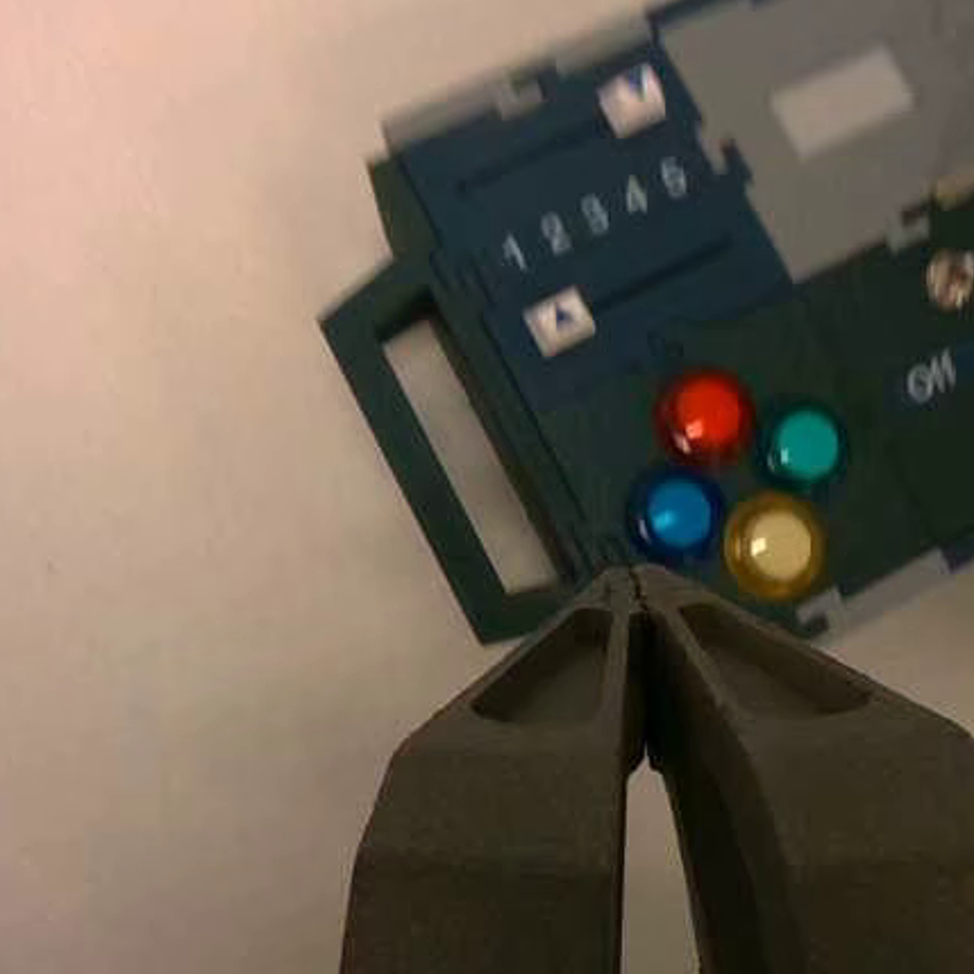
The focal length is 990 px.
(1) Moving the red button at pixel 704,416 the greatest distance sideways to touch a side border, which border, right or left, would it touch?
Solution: left
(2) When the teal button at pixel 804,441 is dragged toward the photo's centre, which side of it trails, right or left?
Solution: right
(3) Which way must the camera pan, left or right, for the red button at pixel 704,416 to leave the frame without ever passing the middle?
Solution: left
